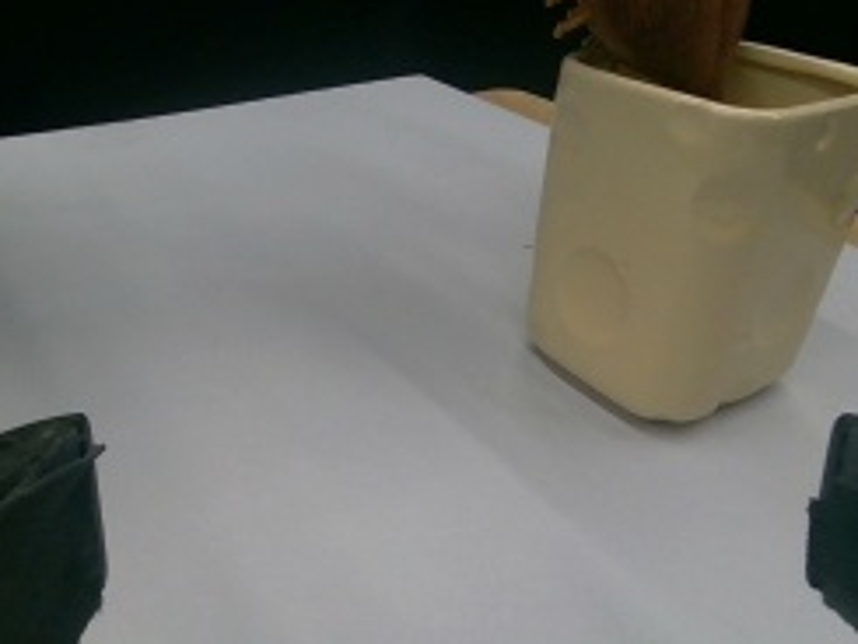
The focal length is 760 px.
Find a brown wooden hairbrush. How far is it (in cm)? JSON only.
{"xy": [663, 19], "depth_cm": 22.8}
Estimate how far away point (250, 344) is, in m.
0.303
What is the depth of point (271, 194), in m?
0.426
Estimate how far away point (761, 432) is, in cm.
26.4
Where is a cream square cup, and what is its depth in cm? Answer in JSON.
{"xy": [705, 190], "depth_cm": 21.0}
